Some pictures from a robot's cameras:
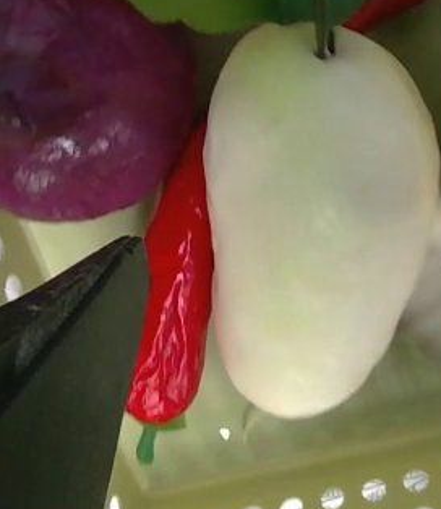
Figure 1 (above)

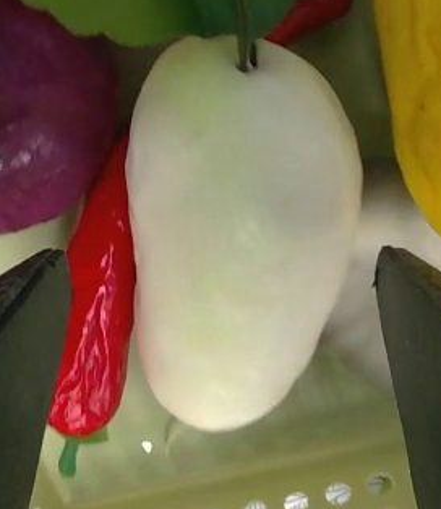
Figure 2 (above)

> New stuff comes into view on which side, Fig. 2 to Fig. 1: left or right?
left
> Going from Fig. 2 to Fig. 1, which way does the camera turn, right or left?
left
